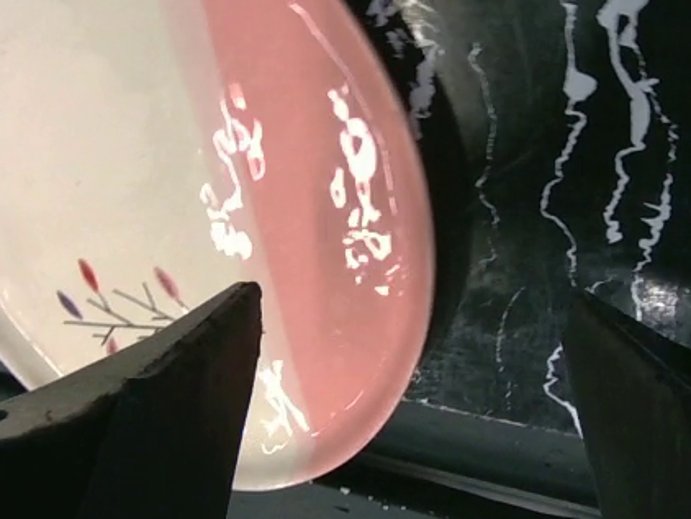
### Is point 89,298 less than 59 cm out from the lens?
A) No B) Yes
B

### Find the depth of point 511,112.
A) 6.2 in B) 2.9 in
A

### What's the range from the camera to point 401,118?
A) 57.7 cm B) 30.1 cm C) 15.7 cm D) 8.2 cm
C

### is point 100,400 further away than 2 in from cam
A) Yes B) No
A

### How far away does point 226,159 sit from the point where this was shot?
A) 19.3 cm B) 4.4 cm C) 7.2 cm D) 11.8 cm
A

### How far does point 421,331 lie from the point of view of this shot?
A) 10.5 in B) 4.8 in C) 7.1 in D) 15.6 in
C

